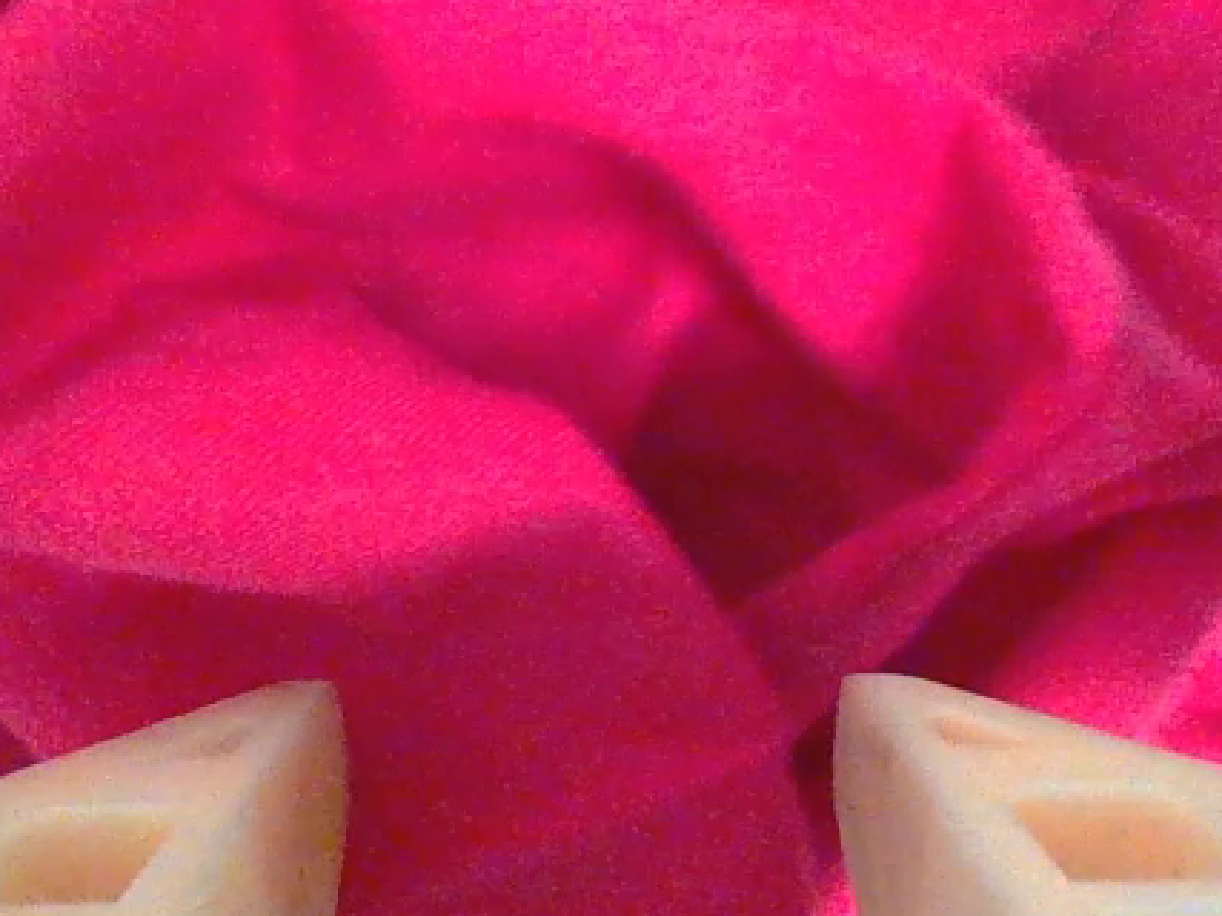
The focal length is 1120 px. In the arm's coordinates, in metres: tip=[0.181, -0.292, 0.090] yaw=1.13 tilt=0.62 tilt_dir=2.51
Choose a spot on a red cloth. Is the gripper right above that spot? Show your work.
Red cloth: at (585, 196)
Where the gripper would land: (595, 727)
Error right in the image: about 0.000 m
Error up in the image: about 0.047 m
Image right, in the arm's axes = (cos(yaw), sin(yaw)) = (cos(1.13), sin(1.13)) = (0.427, 0.904)
Image up, in the arm's axes = (-sin(yaw), cos(yaw)) = (-0.904, 0.427)
Move = error right * image right + error up * image up = 0.000 * (0.427, 0.904) + 0.047 * (-0.904, 0.427) = (-0.042, 0.020) m
Goal = tip + move = (0.181, -0.292) + (-0.042, 0.020) = (0.139, -0.272) m
Distance to move = sqrt((-0.042)^2 + 0.020^2) = 0.047 m
Lined up (within 0.02 m)? 0.047 >= 0.02, so no
